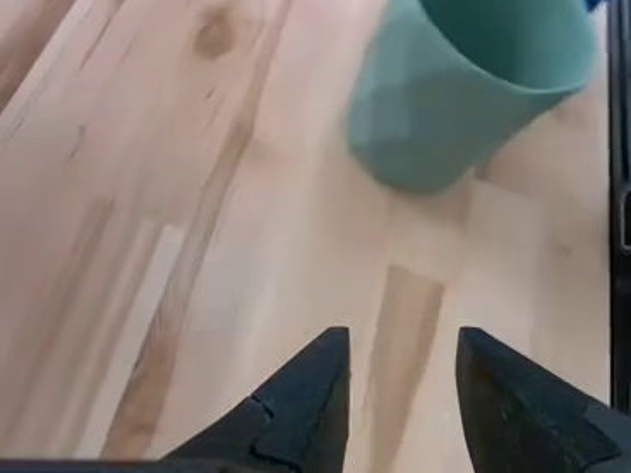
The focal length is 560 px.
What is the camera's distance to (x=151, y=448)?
8.20 inches

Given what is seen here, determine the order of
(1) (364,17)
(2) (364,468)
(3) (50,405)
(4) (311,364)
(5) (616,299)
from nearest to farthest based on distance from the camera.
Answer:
(4) (311,364) → (3) (50,405) → (2) (364,468) → (5) (616,299) → (1) (364,17)

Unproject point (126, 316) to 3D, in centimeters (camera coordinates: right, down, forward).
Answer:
(-7.4, 3.2, 22.5)

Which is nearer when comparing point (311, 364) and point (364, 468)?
point (311, 364)

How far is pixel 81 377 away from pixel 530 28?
24.0cm

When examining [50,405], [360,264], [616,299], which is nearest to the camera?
[50,405]

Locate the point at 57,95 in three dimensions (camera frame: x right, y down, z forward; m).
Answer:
(-0.113, -0.062, 0.255)

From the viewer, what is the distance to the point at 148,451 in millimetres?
207

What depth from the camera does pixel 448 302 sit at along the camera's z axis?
270 millimetres

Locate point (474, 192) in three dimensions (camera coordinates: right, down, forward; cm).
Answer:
(8.8, -2.4, 30.3)

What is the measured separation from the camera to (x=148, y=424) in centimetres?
21.2

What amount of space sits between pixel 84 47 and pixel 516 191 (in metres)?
0.235

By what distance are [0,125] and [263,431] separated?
0.227m

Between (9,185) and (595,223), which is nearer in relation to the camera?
(9,185)

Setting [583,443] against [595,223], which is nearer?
[583,443]

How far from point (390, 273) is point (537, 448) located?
0.201 m

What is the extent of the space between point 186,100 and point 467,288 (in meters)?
0.166

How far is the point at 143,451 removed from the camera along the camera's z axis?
0.207 metres

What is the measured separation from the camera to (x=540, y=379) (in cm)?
7.8

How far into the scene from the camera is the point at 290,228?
0.262 m

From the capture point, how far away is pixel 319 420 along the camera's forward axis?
6.7 centimetres

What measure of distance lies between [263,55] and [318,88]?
0.033 meters

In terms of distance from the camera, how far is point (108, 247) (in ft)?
0.770
